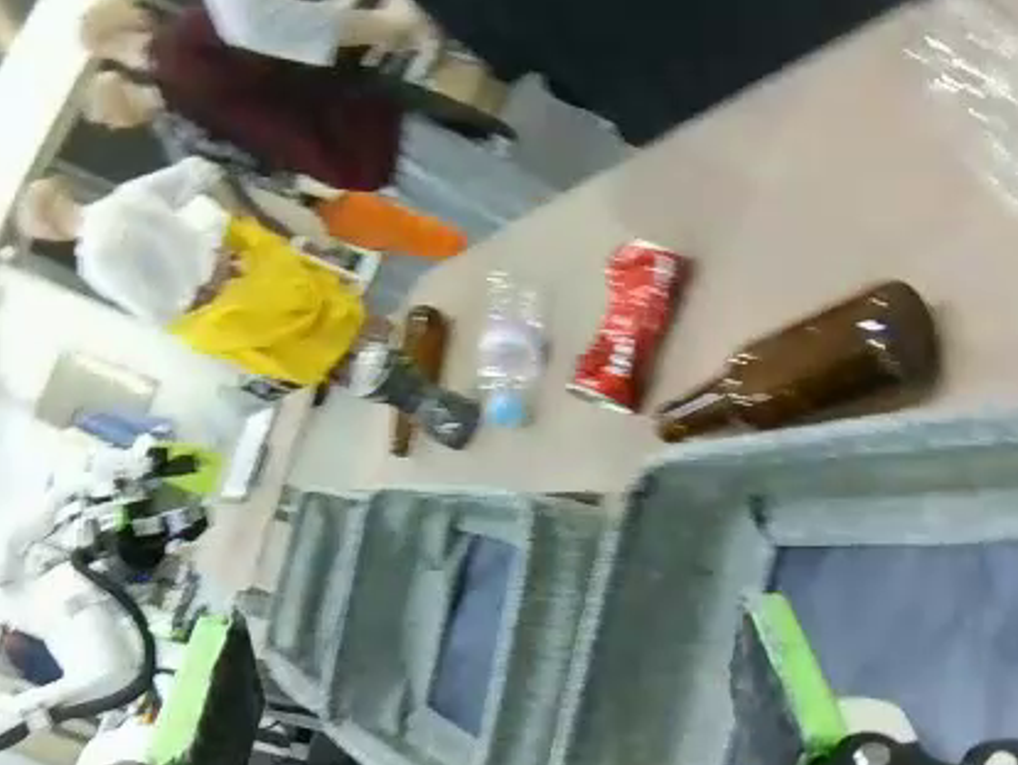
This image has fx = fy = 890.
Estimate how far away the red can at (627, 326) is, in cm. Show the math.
True span ~ 12.5 cm
Edges: (602, 405), (655, 243)
Span in the image = sqrt((655 - 602)**2 + (405 - 243)**2) = 170 px
Depth = focal length * true span / span in the image = 890 * 12.5 / 170 = 65.4 cm
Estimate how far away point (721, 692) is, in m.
0.45
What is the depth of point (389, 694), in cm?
76.1
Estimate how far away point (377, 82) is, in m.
2.23
